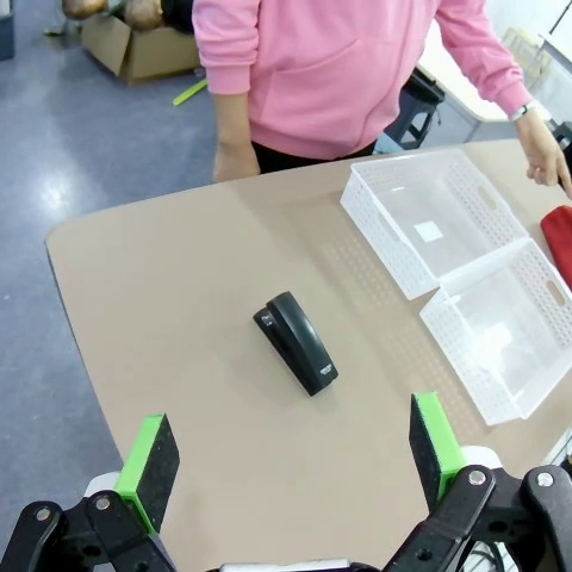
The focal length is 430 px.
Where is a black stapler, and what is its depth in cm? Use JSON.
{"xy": [283, 321], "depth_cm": 47.0}
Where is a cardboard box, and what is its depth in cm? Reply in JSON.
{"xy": [134, 54], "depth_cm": 189.1}
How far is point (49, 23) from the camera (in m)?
2.33
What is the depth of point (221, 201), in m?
0.60
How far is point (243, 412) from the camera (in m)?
0.46
